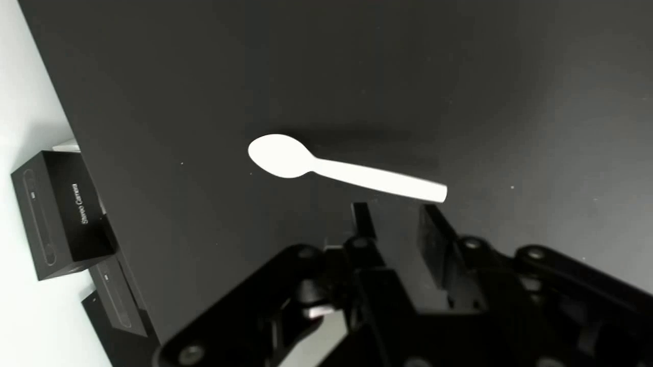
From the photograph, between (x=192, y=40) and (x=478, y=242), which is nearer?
(x=478, y=242)

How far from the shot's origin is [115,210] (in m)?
0.391

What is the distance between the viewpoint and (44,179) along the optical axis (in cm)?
62.5

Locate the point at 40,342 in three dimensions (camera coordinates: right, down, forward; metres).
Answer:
(-0.561, 0.306, 0.730)

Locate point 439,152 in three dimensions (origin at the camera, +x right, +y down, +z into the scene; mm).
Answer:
(70, -21, 237)

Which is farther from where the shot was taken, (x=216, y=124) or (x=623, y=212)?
(x=216, y=124)

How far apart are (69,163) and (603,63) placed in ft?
2.487

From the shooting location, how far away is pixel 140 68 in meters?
0.297

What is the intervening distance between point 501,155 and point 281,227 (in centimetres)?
17.7

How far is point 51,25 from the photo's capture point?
1.021 ft

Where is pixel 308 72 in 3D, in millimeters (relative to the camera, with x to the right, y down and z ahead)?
(-13, -74, 245)

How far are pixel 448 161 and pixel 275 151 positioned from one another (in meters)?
0.122

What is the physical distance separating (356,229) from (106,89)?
28.7 centimetres

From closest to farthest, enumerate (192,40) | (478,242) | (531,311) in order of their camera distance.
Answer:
(531,311) < (478,242) < (192,40)

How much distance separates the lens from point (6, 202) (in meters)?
0.660

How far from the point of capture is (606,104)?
192 mm

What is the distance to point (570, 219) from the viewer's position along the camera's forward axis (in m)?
0.225

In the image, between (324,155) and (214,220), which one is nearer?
(324,155)

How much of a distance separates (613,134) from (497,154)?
56mm

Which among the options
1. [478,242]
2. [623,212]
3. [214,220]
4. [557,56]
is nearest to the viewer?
[478,242]

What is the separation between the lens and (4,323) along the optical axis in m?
0.672

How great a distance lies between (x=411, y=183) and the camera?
23.9 centimetres

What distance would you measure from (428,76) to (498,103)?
0.042 meters
